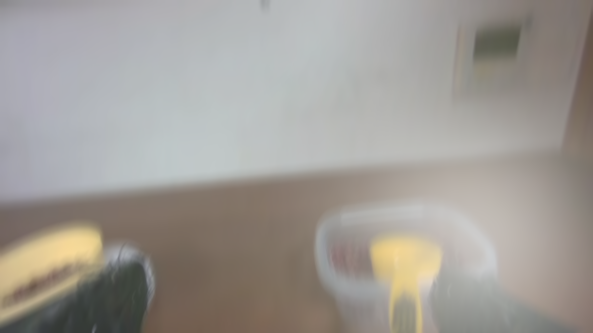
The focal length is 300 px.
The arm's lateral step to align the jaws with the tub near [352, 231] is 6.6 centimeters right.
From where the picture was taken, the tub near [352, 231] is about 34.7 centimeters away.
